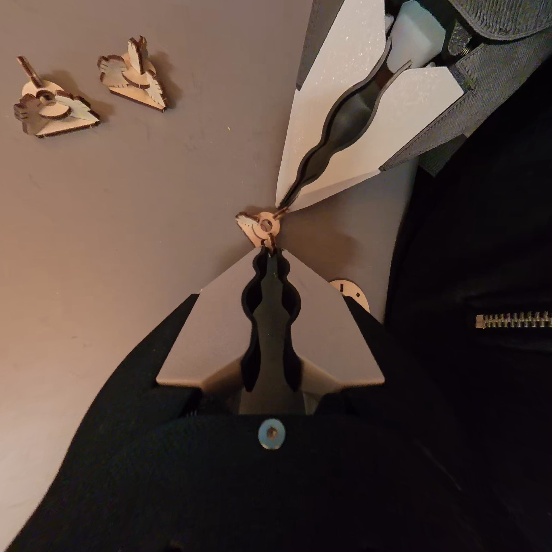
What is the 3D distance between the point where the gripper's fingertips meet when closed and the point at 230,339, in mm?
85

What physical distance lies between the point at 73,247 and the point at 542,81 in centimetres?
28.4

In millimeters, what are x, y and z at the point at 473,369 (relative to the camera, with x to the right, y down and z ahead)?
(110, 52, 129)

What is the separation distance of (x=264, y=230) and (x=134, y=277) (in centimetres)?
8.1

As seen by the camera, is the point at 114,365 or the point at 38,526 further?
the point at 114,365

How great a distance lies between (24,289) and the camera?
0.110 metres

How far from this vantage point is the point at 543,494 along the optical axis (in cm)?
9.6

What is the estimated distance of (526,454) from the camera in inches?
4.02

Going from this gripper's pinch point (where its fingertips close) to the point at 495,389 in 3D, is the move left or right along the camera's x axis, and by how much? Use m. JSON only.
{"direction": "right", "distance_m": 0.111}

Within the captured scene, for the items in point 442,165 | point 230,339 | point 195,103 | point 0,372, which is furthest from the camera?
point 442,165

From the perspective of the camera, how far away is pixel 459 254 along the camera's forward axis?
0.153 meters

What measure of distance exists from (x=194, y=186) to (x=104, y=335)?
0.319ft

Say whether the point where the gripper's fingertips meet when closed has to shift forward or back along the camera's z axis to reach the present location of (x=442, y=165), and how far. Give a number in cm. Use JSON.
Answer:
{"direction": "forward", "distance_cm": 6.8}

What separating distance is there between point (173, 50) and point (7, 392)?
205 millimetres

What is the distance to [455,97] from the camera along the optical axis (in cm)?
9.7

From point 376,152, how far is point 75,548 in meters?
0.155

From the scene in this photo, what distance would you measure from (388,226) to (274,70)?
0.149 m

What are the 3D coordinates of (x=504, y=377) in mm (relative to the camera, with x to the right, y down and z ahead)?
(114, 50, 116)

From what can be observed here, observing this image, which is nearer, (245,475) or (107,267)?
(245,475)

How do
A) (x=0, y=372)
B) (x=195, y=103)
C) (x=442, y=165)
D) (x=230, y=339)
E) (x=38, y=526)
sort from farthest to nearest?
(x=442, y=165), (x=195, y=103), (x=0, y=372), (x=230, y=339), (x=38, y=526)

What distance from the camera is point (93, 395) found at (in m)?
0.117

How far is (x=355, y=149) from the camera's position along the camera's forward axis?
4.67 inches

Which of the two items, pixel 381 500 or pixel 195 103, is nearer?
pixel 381 500

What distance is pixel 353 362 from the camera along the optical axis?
7.0 cm

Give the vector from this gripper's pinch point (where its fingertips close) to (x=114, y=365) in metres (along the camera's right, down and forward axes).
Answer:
(-0.085, 0.061, -0.032)

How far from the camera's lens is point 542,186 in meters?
0.125

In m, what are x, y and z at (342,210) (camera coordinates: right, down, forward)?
(0.053, -0.052, 0.184)
